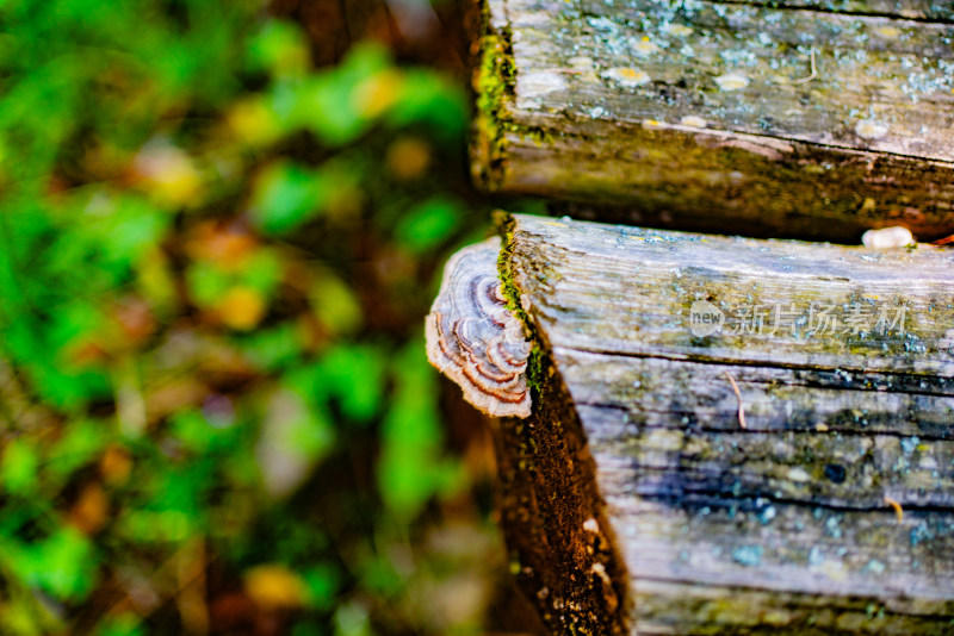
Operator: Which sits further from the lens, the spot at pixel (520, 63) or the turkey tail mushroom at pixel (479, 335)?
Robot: the spot at pixel (520, 63)
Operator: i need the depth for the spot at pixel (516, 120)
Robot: 0.217 m
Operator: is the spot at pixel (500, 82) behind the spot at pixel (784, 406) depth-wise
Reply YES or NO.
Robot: YES
